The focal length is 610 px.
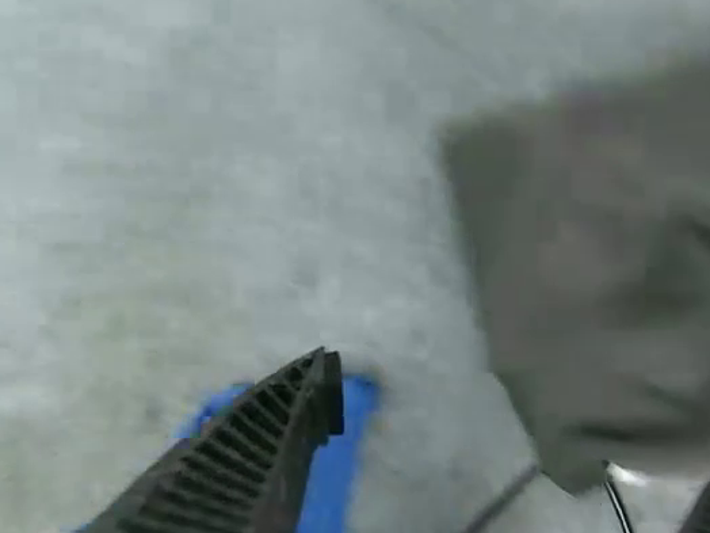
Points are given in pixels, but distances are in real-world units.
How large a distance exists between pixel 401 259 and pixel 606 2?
4.97 inches

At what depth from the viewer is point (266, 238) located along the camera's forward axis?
0.268 meters

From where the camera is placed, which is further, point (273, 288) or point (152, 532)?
point (273, 288)

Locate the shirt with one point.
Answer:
[338, 460]

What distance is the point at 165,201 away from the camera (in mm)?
276

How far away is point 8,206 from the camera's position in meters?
0.291

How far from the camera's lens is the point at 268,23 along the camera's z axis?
26.2cm

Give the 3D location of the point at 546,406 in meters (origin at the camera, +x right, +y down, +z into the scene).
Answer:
(0.075, 0.054, 0.239)

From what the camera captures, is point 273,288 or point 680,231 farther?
point 273,288

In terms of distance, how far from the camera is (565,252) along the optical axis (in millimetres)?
233

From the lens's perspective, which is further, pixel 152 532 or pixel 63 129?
pixel 63 129

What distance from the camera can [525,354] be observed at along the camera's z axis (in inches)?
9.54

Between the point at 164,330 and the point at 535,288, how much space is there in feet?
0.532

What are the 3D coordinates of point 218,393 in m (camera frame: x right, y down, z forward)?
(-0.060, 0.056, 0.274)

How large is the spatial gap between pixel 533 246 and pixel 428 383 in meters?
0.071

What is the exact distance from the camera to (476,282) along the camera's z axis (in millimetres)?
249

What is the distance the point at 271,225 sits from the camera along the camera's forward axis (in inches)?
10.51

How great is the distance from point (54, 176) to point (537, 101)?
0.702ft
